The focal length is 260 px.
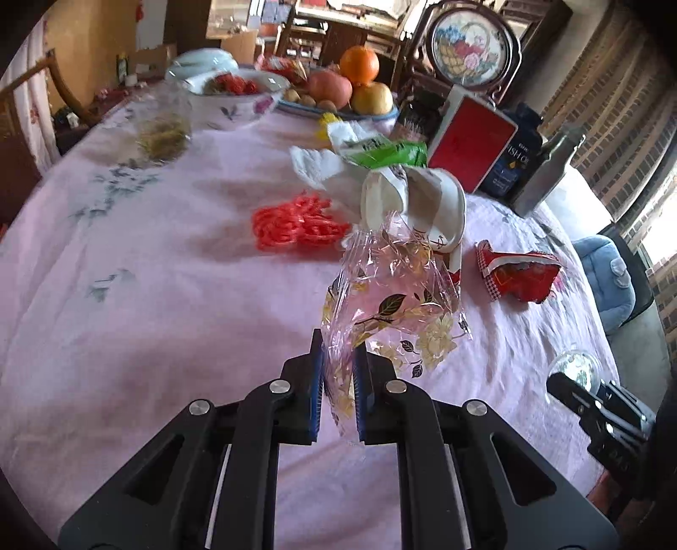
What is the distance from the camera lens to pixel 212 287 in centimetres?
17.3

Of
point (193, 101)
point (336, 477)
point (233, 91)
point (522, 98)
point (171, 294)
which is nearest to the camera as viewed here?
point (336, 477)

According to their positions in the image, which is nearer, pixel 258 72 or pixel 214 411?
pixel 214 411

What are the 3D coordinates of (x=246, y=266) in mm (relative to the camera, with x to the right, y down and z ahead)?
(-71, -4, 190)

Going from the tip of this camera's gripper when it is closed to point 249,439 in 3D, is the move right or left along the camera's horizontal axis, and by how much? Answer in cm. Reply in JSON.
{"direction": "left", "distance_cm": 2.2}

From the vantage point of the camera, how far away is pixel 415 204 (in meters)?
0.208

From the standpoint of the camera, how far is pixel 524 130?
29.3 centimetres

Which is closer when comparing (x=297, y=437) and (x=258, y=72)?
(x=297, y=437)

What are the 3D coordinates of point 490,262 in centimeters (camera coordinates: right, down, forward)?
(15.9, -0.9, 24.2)

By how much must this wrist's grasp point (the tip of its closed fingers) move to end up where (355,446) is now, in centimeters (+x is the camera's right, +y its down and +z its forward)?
(1.0, 7.6, 0.8)

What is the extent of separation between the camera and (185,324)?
152mm

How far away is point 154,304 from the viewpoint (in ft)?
0.494

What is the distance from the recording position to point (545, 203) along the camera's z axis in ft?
1.548

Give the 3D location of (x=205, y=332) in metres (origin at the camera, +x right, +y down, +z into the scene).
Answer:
(-0.089, 0.041, 0.154)

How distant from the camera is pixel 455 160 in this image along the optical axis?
33.1 cm

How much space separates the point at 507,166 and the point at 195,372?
48.2cm

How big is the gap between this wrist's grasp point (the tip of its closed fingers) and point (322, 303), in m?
0.062

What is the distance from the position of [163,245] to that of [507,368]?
1.080 ft

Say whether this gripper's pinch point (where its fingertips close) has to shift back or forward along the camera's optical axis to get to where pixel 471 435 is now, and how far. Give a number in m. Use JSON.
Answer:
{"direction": "back", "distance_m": 0.079}

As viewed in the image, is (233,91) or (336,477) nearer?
(336,477)

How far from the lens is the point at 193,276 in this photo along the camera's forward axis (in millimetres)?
173

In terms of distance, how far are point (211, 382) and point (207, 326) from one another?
0.038 metres

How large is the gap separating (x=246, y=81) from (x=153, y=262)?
30.7cm

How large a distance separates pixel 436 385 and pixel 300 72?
55.9 centimetres

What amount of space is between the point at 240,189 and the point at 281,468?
23.6 cm

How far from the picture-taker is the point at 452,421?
0.063 metres

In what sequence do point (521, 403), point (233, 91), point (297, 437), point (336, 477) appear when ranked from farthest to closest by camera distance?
point (233, 91) → point (521, 403) → point (336, 477) → point (297, 437)
